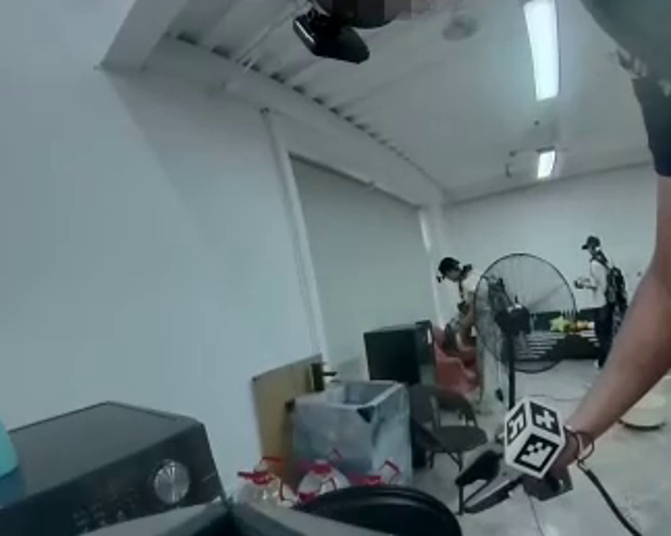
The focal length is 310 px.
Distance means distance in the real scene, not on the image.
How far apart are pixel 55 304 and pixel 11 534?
962mm

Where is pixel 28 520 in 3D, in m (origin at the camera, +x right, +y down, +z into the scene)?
(-0.343, 0.290, 0.168)

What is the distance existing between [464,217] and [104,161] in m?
5.589

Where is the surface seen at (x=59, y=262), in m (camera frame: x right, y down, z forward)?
(-0.997, -0.076, 0.882)

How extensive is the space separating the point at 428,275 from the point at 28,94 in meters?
5.083

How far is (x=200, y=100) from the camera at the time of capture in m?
1.739

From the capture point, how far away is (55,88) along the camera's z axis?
3.289 feet

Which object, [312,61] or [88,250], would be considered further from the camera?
[312,61]

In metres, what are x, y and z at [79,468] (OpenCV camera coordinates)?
(-0.335, 0.268, 0.270)

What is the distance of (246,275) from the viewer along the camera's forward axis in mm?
1698

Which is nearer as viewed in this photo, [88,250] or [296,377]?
[88,250]

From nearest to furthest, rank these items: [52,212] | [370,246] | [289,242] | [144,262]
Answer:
[52,212], [144,262], [289,242], [370,246]

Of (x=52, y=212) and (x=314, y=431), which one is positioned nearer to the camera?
(x=52, y=212)

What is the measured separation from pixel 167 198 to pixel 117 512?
1402 millimetres

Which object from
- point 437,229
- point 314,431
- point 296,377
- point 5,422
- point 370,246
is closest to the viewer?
point 5,422

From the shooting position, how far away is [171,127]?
1506 mm

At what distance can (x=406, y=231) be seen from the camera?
4572 mm

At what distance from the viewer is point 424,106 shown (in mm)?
3106

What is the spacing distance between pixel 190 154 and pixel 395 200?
130.84 inches

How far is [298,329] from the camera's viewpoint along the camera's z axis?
1.981 meters

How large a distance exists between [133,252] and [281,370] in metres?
1.042

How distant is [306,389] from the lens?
6.080 feet

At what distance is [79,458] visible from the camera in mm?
303
